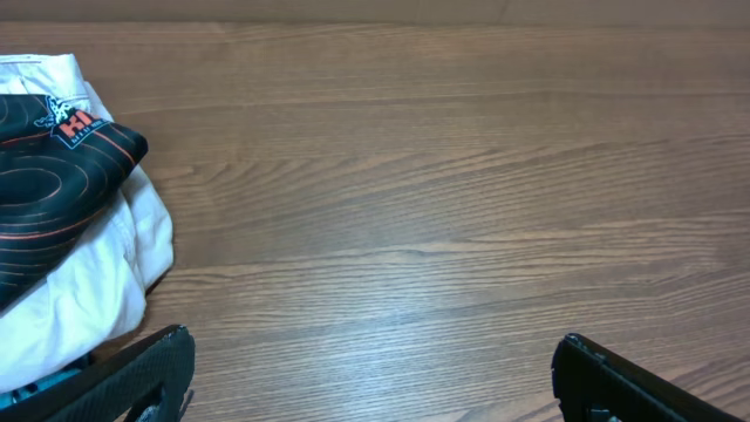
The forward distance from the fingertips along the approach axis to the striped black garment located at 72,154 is 208 millimetres.
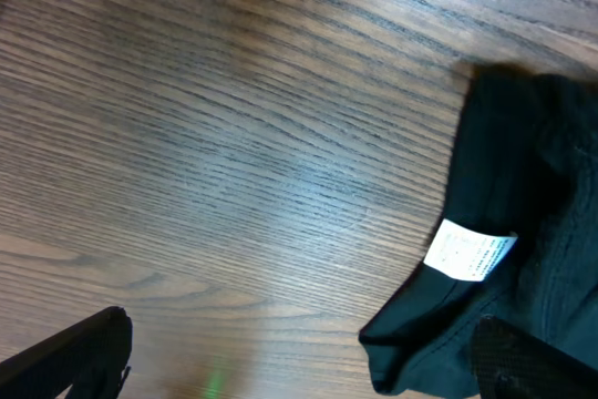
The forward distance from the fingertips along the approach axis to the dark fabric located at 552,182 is 61 millimetres.
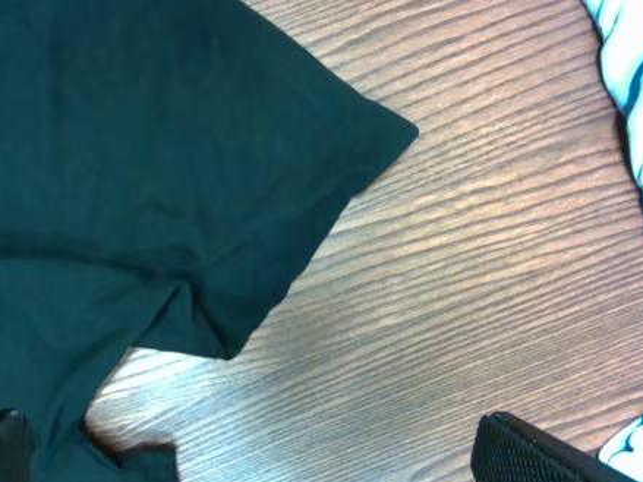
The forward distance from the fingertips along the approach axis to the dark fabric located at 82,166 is 233 millimetres.
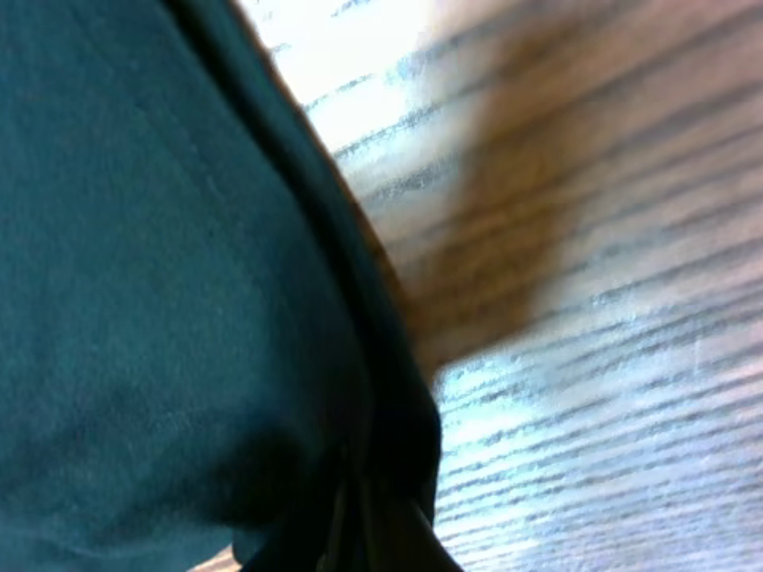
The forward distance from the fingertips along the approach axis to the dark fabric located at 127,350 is 18 millimetres.
